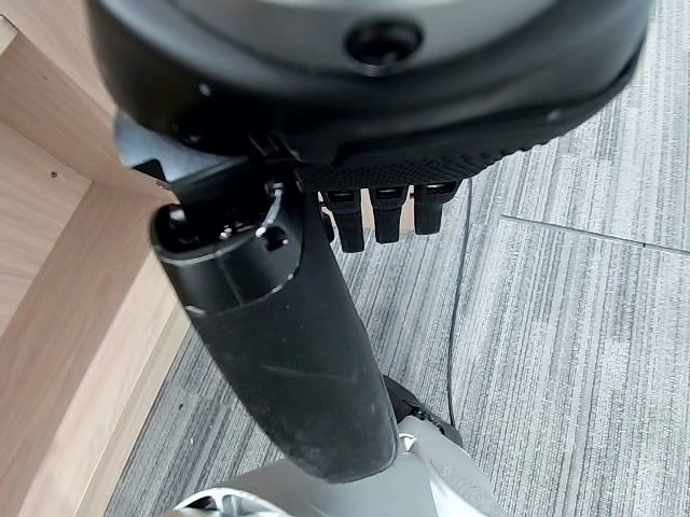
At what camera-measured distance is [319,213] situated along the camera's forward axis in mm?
85

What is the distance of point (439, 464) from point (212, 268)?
26.6 centimetres

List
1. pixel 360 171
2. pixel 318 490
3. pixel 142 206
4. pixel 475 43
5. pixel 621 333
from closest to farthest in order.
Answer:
1. pixel 475 43
2. pixel 360 171
3. pixel 318 490
4. pixel 621 333
5. pixel 142 206

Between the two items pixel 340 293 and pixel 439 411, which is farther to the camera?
pixel 439 411

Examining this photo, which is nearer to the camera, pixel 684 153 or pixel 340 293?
pixel 340 293

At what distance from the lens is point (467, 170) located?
0.076 meters

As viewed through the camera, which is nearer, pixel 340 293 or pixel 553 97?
pixel 553 97

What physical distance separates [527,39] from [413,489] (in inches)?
8.95

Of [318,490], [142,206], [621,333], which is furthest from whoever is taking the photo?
[142,206]

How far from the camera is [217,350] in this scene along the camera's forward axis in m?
0.084

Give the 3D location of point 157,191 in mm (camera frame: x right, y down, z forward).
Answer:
(-341, -141, 600)

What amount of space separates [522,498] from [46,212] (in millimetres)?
962

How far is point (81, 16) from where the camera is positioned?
0.832ft

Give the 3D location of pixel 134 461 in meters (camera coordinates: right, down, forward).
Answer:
(-0.376, 0.347, 0.584)

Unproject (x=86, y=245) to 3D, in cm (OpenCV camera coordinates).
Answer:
(-51.1, -4.6, 65.0)

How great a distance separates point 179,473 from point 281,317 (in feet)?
2.201

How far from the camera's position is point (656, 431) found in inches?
18.48

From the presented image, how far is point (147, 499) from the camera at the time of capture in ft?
1.880

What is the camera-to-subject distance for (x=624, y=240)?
56.9 cm

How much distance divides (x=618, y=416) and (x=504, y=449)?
0.175 meters

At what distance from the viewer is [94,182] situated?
2.275 ft

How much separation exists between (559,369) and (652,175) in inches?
16.08

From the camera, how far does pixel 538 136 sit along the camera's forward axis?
0.063m
